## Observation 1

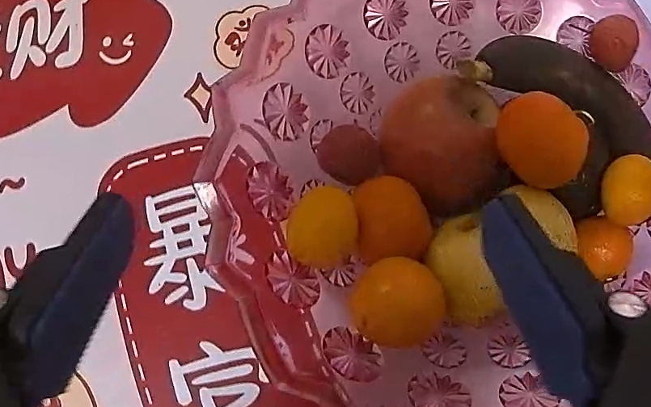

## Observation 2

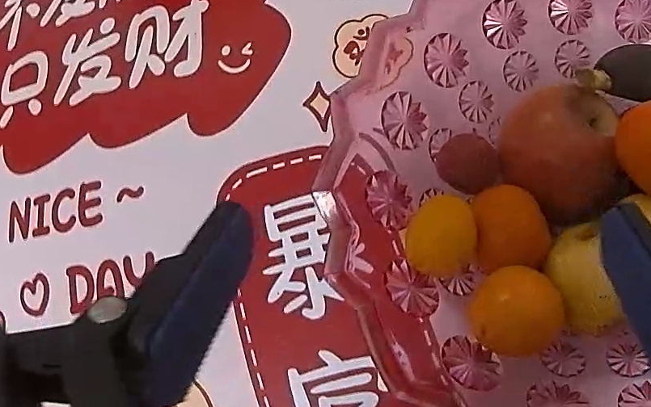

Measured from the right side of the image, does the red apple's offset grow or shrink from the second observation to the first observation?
Grow.
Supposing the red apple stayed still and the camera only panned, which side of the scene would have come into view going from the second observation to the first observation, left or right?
Right.
